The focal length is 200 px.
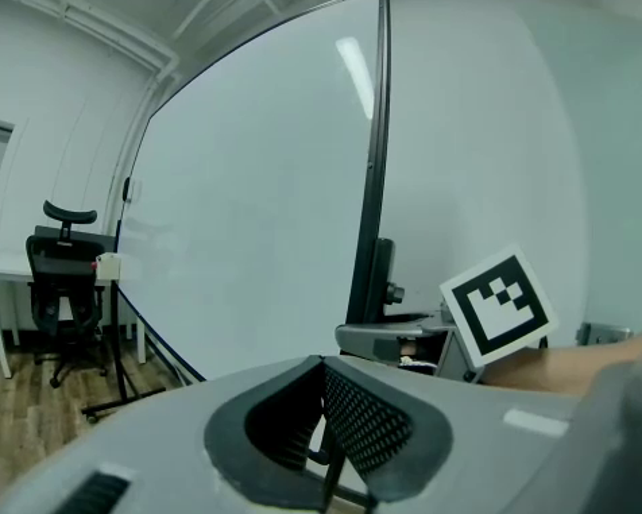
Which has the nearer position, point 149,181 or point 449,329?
point 449,329

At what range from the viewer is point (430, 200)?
0.629 m

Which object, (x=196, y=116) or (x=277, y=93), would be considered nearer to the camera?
(x=277, y=93)

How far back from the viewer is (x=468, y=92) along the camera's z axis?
1.902 ft

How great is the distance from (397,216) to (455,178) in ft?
0.798

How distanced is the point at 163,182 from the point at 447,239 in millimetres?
997

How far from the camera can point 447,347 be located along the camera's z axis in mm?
123

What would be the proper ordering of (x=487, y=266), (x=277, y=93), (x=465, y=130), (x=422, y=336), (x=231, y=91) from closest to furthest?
1. (x=487, y=266)
2. (x=422, y=336)
3. (x=277, y=93)
4. (x=231, y=91)
5. (x=465, y=130)

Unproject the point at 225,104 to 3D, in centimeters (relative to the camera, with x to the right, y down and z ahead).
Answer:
(-28.3, -45.5, 49.3)

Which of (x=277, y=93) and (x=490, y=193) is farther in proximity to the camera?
(x=490, y=193)

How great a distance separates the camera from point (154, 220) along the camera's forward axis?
0.604 metres

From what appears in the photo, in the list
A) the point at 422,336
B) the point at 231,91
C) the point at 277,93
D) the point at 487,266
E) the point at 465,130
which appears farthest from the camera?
the point at 465,130

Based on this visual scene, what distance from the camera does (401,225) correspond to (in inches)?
26.26

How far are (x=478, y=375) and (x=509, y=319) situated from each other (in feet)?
0.141

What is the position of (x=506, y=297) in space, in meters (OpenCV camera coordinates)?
(0.118, 0.026, 0.102)

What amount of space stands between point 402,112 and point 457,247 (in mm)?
584

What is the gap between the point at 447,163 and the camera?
61.2 centimetres

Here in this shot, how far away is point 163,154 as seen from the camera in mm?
634

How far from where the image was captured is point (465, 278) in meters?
0.123

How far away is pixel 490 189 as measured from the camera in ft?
1.774

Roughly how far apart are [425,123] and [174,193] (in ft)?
3.045

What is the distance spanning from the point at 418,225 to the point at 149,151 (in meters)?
1.212

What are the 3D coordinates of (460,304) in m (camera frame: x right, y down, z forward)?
(0.095, 0.032, 0.121)
